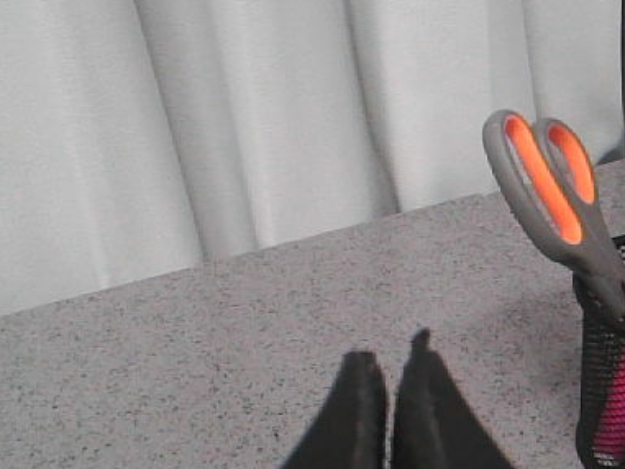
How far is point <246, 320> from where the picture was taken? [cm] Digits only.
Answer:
52.2
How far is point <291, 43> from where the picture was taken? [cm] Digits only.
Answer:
53.1
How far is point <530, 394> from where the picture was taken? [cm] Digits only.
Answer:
43.3
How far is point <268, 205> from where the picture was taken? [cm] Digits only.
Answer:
58.8
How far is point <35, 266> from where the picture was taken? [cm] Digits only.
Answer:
58.1
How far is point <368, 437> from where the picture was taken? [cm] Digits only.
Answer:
8.8
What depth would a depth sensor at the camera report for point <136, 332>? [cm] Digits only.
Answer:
52.6
